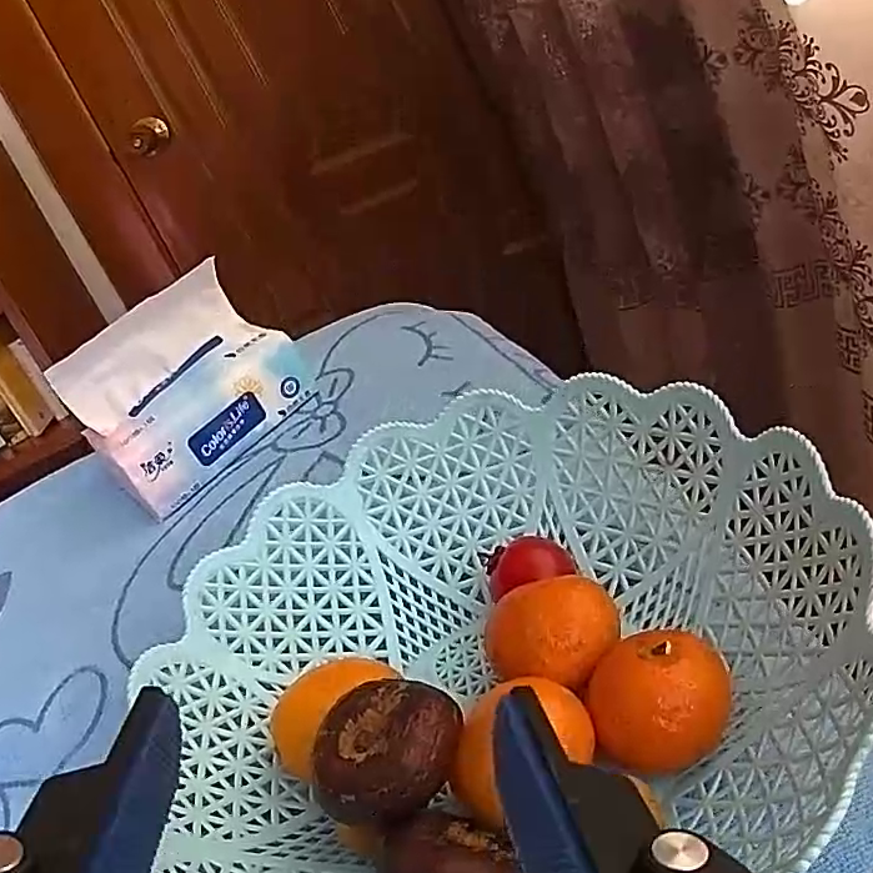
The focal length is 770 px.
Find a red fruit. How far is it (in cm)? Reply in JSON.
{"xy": [528, 560], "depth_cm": 24.3}
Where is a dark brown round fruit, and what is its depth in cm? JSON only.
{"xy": [384, 752], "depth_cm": 18.1}
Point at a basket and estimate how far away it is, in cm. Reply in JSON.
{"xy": [729, 537], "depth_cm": 21.1}
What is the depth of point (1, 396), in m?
1.296
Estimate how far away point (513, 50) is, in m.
0.813
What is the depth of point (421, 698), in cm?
19.0
